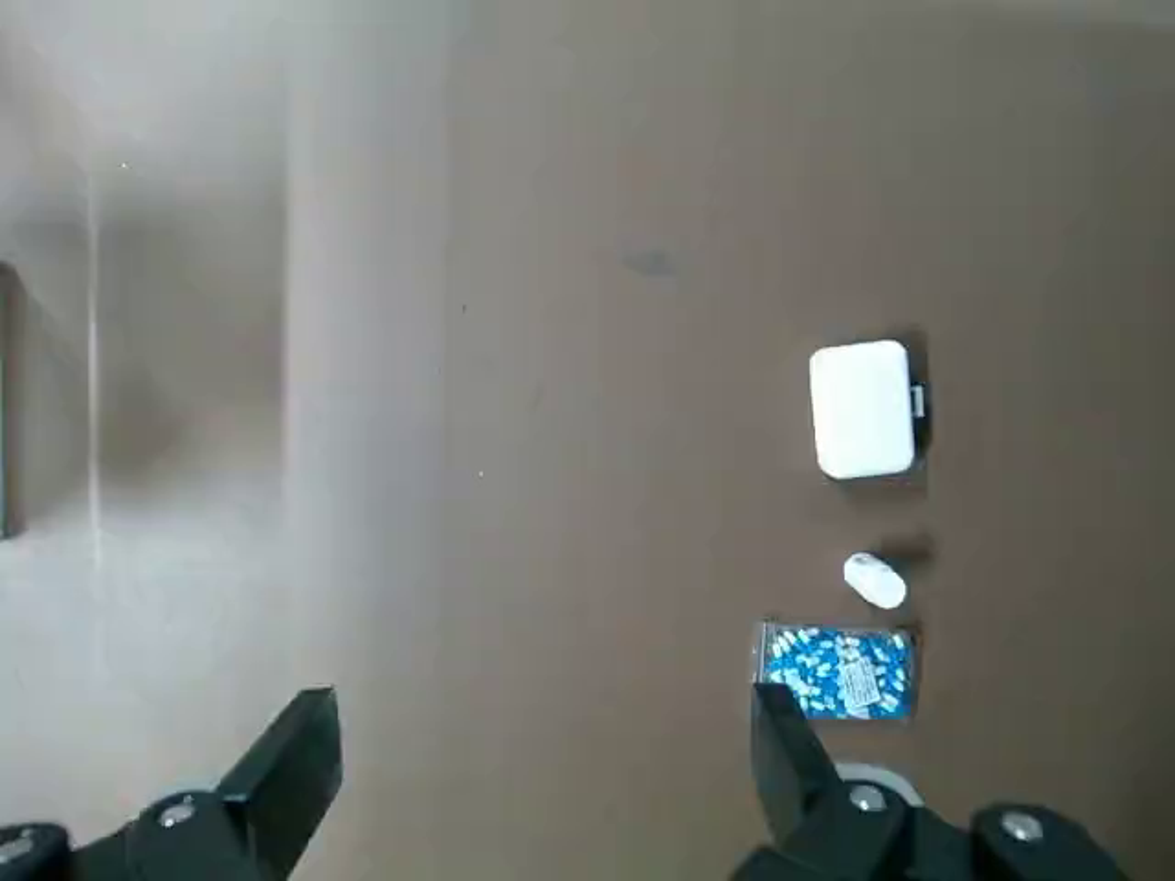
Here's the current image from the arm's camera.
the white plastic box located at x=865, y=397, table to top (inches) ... 1.4
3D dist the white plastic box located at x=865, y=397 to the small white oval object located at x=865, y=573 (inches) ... 5.8
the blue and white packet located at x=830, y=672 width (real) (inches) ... 3.2
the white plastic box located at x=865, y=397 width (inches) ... 3.3
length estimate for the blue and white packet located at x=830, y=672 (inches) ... 5.7
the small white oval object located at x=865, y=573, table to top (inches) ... 2.2
